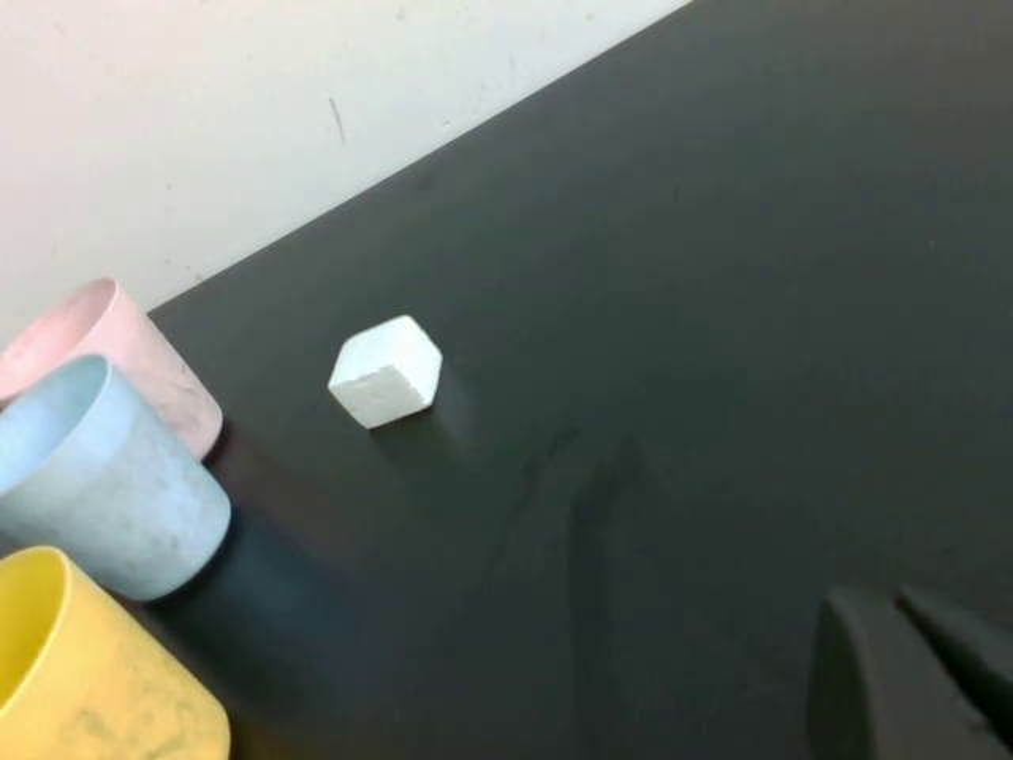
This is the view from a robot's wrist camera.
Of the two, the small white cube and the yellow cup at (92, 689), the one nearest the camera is the yellow cup.
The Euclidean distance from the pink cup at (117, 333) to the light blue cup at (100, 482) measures 9 centimetres.
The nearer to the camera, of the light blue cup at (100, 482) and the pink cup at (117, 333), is the light blue cup.
